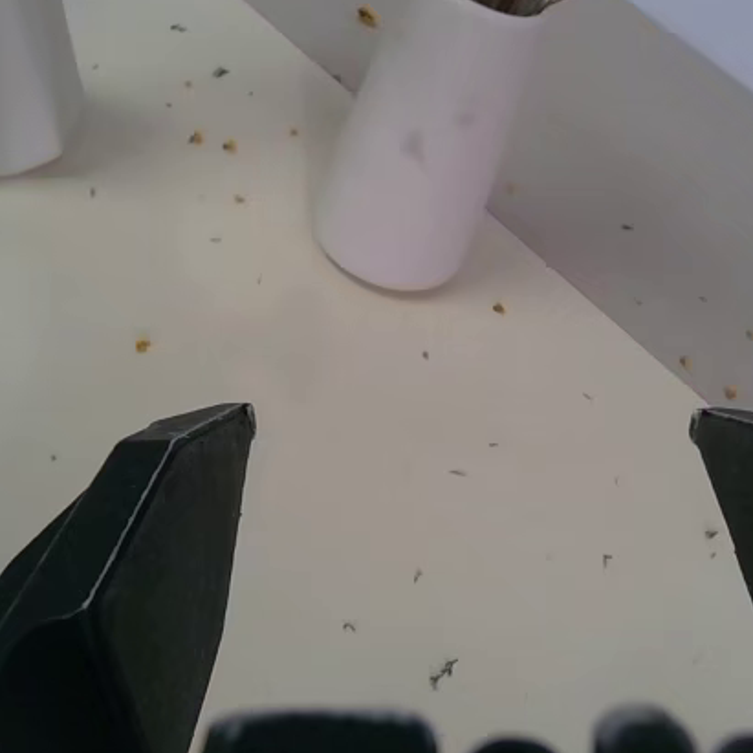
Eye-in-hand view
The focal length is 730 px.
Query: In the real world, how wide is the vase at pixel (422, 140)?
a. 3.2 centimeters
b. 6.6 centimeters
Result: b. 6.6 centimeters
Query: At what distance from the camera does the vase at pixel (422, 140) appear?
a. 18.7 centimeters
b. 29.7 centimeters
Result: b. 29.7 centimeters
